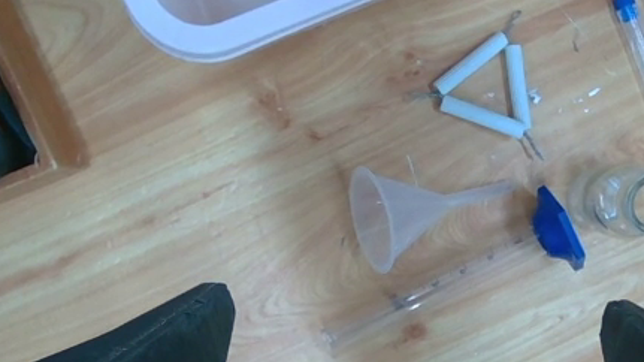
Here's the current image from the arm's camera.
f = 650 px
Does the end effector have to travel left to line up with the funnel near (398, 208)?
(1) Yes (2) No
1
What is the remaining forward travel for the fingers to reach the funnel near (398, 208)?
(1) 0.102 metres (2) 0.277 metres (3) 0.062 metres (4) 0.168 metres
4
